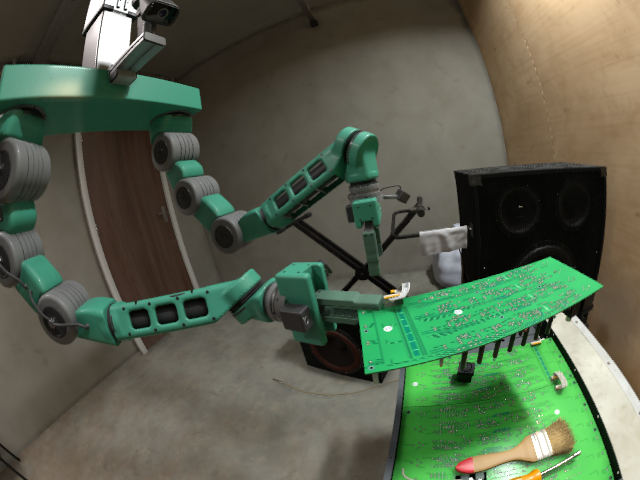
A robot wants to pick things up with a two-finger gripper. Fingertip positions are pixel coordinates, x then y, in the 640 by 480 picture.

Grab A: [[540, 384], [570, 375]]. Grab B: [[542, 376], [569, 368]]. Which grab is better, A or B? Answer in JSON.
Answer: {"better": "A", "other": "slips"}

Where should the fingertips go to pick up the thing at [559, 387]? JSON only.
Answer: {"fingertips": [[551, 373], [565, 393]]}

